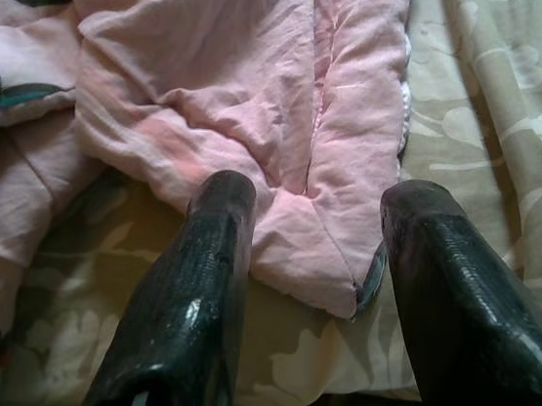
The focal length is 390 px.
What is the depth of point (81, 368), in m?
0.21
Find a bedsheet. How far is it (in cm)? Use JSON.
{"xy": [505, 22], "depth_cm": 28.2}
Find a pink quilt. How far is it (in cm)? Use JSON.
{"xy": [249, 57], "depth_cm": 21.8}
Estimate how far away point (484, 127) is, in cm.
23.5
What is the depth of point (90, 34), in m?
0.18
